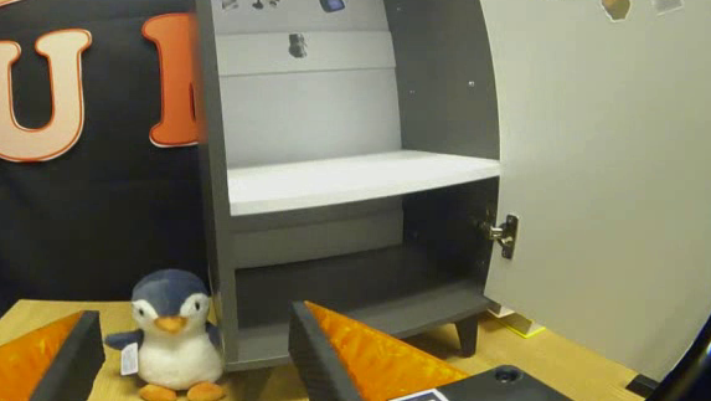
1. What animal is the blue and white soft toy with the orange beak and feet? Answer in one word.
Penguin
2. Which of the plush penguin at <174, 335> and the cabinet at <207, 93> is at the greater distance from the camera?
It would be the plush penguin.
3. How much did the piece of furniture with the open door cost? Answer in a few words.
Can't tell from the photo.
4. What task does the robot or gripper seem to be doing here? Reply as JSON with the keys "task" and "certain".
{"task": "possibly putting the soft toy into the open cabinet", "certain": false}
